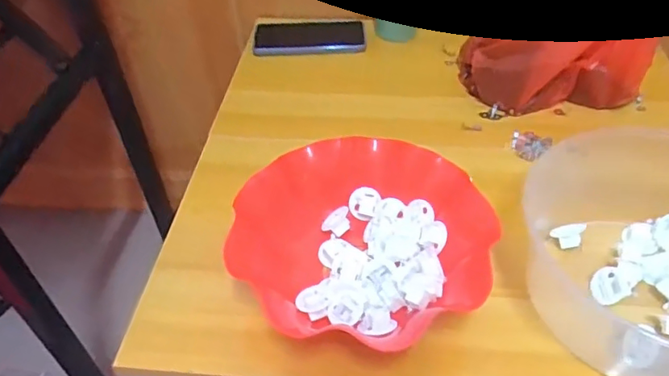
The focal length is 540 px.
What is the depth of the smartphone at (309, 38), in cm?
80.3
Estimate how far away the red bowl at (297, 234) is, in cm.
49.7
